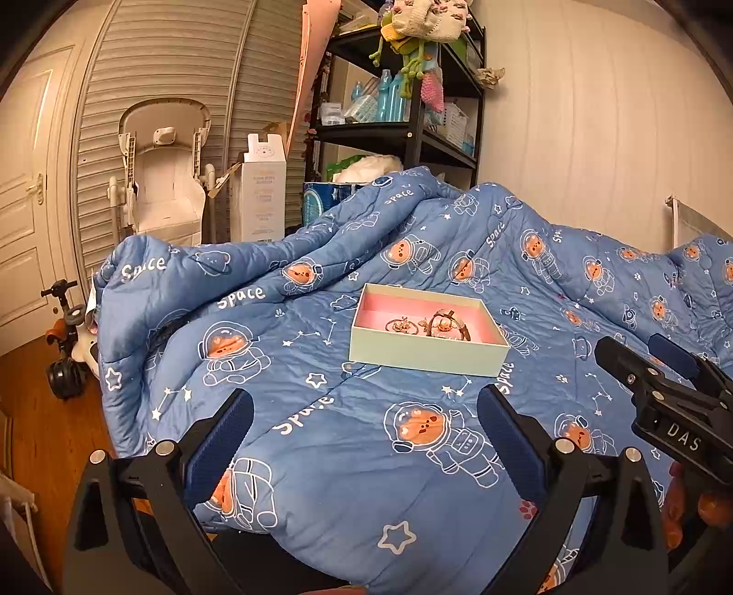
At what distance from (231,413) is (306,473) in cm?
13.3

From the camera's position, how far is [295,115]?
2.315 ft

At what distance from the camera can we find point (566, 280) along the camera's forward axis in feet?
1.794

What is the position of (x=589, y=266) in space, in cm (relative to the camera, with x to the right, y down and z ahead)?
(55.7, -10.4, 53.0)

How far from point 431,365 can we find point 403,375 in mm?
39

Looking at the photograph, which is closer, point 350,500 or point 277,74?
point 350,500

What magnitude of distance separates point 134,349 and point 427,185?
70.5 centimetres

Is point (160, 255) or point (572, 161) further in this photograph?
point (572, 161)

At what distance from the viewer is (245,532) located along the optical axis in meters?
0.170

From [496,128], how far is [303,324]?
1.538 metres

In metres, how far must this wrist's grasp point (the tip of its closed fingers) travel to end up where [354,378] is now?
0.188

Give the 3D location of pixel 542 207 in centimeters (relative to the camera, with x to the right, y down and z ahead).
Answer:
(94.2, -53.8, 121.4)

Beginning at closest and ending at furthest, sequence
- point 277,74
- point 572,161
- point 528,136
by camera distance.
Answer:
point 572,161
point 528,136
point 277,74

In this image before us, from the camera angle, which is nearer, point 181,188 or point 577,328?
point 577,328

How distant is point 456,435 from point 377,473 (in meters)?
0.094

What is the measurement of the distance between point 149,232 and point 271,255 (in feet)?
2.932

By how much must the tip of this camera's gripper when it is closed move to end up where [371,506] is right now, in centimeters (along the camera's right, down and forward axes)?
(0.4, 10.9, 3.7)

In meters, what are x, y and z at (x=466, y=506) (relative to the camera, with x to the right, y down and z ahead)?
(0.077, 0.152, 0.166)

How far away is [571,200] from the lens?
3.594ft

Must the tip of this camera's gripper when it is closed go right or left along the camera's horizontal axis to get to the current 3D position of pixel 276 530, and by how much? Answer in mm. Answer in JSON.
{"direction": "left", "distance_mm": 67}

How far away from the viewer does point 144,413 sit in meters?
0.245

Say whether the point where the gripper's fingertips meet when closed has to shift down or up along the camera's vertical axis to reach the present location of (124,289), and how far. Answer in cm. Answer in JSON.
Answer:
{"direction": "up", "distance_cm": 5.9}

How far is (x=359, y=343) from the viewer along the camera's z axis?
1.090 ft

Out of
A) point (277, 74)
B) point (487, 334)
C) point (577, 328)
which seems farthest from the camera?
point (277, 74)

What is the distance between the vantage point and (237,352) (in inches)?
11.87

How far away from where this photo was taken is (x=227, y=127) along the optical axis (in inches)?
46.46

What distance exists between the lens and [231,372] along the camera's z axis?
10.66 inches
